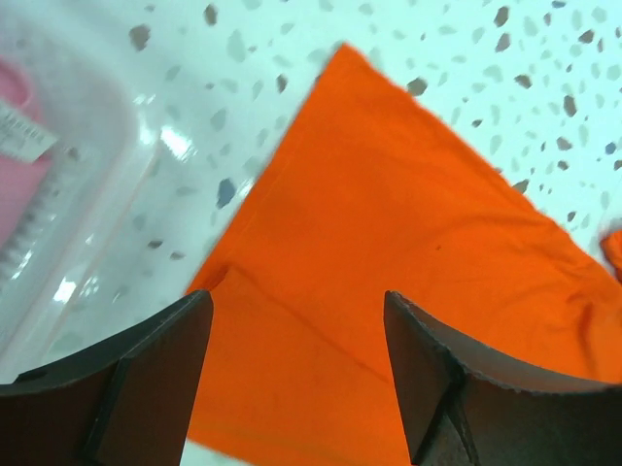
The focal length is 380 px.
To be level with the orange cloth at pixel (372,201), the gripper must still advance 14.3 centimeters.
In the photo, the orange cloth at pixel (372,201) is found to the right of the gripper.
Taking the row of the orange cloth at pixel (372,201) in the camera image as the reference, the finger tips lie below it.
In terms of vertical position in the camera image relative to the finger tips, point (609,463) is further down.
